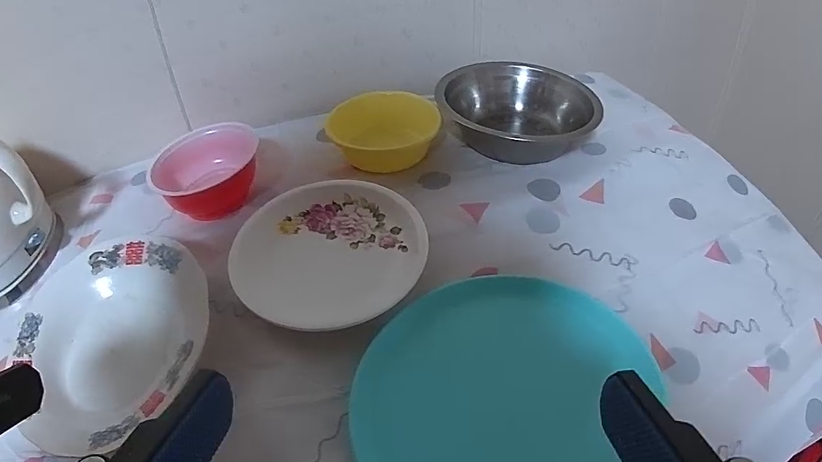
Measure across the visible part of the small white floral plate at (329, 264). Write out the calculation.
Actual size ~ 15.4 cm
Edge pixels: (232, 286), (425, 225)
Apparent size = sqrt((425 - 232)**2 + (286 - 225)**2) = 202 px
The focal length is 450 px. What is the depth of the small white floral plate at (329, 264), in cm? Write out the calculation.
Distance from the camera = focal length * actual size / apparent size = 450 * 15.4 / 202 = 34.3 cm
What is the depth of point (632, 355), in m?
0.273
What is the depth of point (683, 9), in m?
0.614
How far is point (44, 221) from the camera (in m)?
0.370
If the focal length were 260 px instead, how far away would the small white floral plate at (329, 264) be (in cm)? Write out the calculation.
Distance from the camera = focal length * actual size / apparent size = 260 * 15.4 / 202 = 19.8 cm
